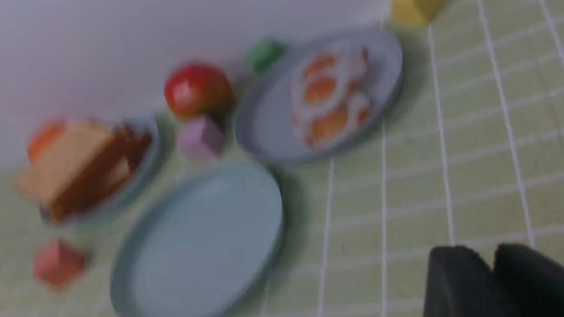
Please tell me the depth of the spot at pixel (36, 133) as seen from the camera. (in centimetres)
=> 84.3 centimetres
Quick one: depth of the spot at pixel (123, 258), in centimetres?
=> 54.8 centimetres
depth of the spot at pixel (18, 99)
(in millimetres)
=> 797 millimetres
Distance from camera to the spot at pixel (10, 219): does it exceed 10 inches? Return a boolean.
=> True
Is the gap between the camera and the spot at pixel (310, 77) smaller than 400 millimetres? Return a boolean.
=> False
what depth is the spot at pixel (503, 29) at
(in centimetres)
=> 50.4 centimetres
